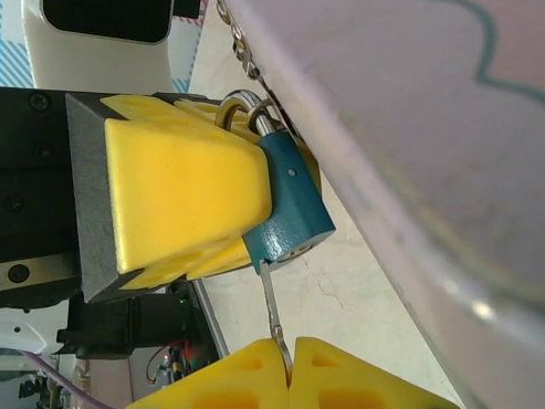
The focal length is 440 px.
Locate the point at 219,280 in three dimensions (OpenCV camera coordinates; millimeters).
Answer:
(-56, 80, 463)

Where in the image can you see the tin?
(507,155)

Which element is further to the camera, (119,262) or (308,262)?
(308,262)

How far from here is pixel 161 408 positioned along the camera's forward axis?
0.066m

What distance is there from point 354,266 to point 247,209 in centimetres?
18.7

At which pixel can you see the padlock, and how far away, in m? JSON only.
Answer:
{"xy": [292, 211], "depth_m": 0.089}

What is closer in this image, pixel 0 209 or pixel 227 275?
pixel 0 209

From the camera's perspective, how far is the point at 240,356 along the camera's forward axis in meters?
0.083

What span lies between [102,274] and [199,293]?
41.4cm

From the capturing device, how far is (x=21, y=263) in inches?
5.54

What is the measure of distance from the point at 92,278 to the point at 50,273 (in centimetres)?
4.0

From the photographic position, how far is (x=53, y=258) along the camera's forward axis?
146 mm

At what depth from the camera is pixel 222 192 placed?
0.091 meters

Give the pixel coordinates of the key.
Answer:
(270, 300)

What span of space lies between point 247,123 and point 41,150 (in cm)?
7.2

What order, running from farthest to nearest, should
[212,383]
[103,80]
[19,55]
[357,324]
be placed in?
[19,55] > [357,324] > [103,80] > [212,383]

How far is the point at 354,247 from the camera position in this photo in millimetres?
267

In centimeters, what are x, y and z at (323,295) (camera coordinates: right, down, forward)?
(3.4, 6.1, 29.2)

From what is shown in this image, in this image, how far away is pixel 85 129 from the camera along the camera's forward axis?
0.108 meters

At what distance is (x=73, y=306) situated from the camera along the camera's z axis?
0.438m
